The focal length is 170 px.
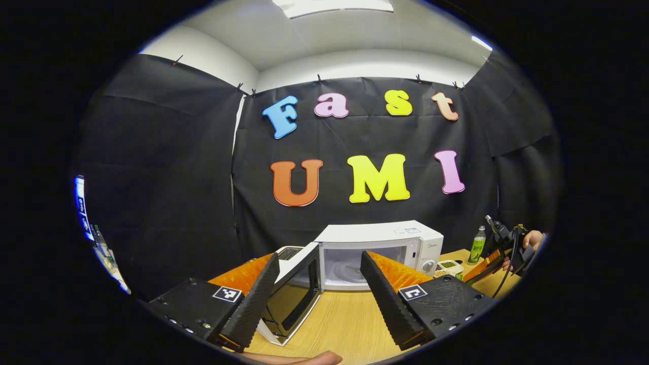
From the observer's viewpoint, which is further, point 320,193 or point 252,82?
point 252,82

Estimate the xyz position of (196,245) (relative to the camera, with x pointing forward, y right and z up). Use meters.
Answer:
(0.616, -0.671, -0.366)

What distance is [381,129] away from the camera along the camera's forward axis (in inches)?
33.49

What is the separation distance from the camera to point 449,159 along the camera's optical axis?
717 millimetres

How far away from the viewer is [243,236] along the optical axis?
0.886 metres

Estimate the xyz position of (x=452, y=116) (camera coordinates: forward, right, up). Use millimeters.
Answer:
(742, 878, 523)

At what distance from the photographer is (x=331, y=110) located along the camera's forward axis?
2.985 ft

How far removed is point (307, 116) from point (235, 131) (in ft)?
1.693

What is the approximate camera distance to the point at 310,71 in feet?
4.466

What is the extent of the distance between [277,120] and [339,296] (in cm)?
109.5

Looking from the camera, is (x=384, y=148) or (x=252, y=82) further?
(x=252, y=82)

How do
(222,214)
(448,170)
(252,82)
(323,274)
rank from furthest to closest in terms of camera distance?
(252,82) > (222,214) > (448,170) > (323,274)

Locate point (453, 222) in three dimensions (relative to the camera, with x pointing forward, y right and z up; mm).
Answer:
(670, 737, -240)

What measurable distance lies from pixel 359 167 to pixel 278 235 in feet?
2.027

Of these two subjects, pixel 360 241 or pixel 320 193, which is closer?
pixel 360 241

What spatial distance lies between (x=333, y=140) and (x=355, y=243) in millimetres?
674

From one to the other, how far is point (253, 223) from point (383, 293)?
94.5 cm

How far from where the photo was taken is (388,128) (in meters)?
0.842

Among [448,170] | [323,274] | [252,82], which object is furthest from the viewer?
[252,82]

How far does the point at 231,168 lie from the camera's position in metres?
0.931

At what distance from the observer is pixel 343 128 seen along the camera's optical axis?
0.891m

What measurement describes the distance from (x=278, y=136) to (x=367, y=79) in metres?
0.772

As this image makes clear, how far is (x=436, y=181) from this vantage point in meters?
0.727
